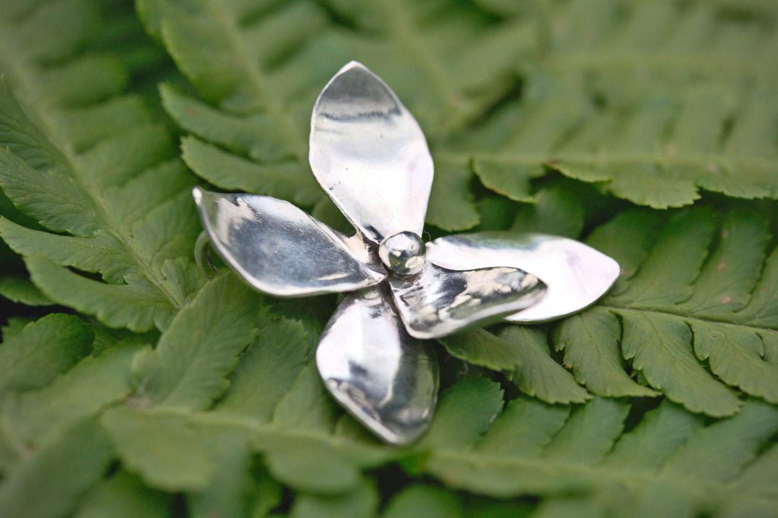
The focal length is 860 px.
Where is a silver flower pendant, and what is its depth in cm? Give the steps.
Position in the image: (390, 261)
Opposite edges: (197, 189), (548, 320)
Span in the image = √((548 - 197)² + (320 - 189)²) = 375 px
Real span ≈ 4.1 cm
Distance from the camera = focal length · real span / span in the image = 860 · 4.1 / 375 = 9.4 cm
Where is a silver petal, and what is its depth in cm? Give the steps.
Position in the image: (285, 247)
Opposite edges: (197, 207), (378, 282)
Span in the image = √((378 - 197)² + (282 - 207)²) = 196 px
Real span ≈ 2.1 cm
Distance from the camera = focal length · real span / span in the image = 860 · 2.1 / 196 = 9.2 cm
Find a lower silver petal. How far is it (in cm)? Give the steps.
Position in the image: (378, 368)
Opposite edges: (344, 299), (415, 439)
Span in the image = √((415 - 344)² + (439 - 299)²) = 157 px
Real span ≈ 1.6 cm
Distance from the camera = focal length · real span / span in the image = 860 · 1.6 / 157 = 8.8 cm
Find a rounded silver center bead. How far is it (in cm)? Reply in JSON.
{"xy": [403, 253], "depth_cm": 9.4}
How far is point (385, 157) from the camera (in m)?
0.105
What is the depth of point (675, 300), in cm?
10.3
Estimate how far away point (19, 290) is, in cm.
9.8
